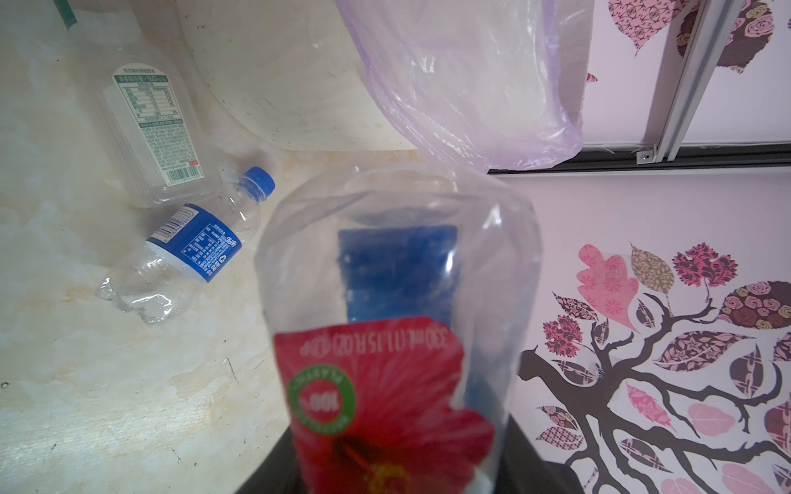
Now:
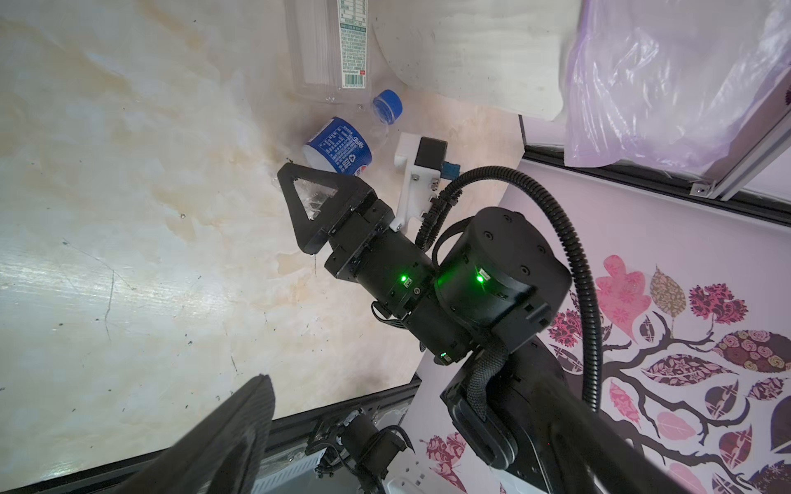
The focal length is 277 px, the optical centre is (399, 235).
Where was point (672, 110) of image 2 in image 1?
[485, 115]
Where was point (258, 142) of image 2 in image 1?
[101, 266]
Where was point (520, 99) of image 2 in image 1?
[375, 139]
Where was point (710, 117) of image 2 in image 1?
[521, 112]
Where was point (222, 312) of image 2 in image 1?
[103, 474]
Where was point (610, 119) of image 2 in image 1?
[443, 139]
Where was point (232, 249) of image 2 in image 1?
[98, 396]
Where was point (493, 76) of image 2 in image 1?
[337, 126]
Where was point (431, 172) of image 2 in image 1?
moved
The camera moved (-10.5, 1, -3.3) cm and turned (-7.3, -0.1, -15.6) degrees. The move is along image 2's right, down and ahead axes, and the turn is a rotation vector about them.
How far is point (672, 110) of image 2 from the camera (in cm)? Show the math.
Same point in image 1: (485, 115)
Lens distortion: small
Without the rotation = (485, 115) rotated by (7.3, 0.1, 15.6) degrees = (527, 101)
Disparity in x = 527 - 672 = -145 px
Pixels from centre = 527 - 399 = 128 px
Depth = (focal length × move right - pixels from centre × move ahead) / disparity = (277 × (-10.5) - 128 × (-3.3)) / (-145) = (-2908.5 - (-422.4)) / (-145) = -2486.1 / (-145) = 17.1 cm
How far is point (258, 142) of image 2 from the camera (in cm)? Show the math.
Same point in image 1: (101, 266)
Lens distortion: small
Without the rotation = (101, 266) rotated by (7.3, 0.1, 15.6) degrees = (106, 149)
Disparity in x = 106 - 258 = -152 px
Pixels from centre = 106 - 399 = -293 px
Depth = (focal length × move right - pixels from centre × move ahead) / disparity = (277 × (-10.5) - (-293) × (-3.3)) / (-152) = (-2908.5 - 966.9) / (-152) = -3875.4 / (-152) = 25.5 cm
